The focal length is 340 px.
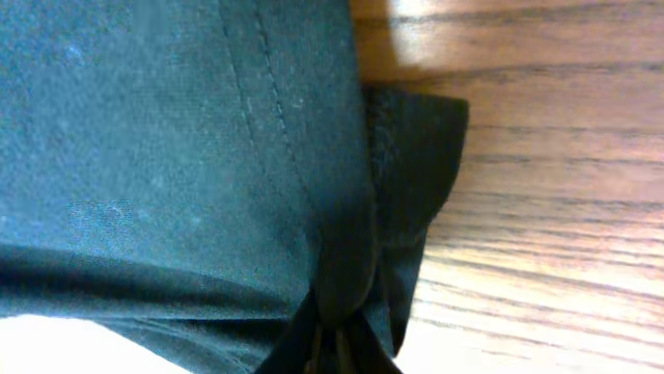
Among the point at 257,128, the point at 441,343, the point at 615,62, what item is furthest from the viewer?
the point at 441,343

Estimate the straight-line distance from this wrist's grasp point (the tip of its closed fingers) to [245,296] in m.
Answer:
0.037

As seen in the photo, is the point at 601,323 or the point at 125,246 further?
the point at 125,246

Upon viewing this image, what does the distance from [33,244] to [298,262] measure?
107mm

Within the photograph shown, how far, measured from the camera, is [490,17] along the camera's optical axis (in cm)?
6.5

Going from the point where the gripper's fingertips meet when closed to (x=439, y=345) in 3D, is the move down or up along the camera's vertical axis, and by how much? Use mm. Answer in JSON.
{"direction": "down", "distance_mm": 22}

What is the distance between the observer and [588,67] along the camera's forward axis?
2.57 inches

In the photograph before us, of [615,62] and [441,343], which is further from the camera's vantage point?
[441,343]

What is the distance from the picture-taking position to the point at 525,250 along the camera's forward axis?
0.299 ft

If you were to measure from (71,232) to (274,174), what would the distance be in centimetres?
8.7

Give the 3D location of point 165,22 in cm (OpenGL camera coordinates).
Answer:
(-3.9, 3.9, -7.9)

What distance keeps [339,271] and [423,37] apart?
6.1cm

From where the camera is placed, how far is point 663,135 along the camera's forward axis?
0.069 m

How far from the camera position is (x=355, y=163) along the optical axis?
8.4 centimetres

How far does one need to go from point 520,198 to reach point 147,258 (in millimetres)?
122

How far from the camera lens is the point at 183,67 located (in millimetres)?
84

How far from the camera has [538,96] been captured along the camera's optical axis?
7.0 cm

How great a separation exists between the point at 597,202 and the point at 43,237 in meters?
0.179

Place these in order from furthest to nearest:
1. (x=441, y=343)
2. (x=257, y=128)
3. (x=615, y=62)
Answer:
(x=441, y=343)
(x=257, y=128)
(x=615, y=62)

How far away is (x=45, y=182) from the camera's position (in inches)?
4.38

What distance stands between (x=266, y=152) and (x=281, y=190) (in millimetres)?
12

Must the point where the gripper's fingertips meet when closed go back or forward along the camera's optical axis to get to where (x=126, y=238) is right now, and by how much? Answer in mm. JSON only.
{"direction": "forward", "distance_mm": 24}

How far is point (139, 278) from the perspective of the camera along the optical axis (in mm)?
128

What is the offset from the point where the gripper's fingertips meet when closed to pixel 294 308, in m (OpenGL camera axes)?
(-0.012, -0.006, -0.019)

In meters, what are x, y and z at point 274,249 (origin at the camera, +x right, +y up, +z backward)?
(-0.017, -0.020, -0.106)

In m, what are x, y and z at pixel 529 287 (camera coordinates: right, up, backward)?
(0.058, -0.030, -0.097)
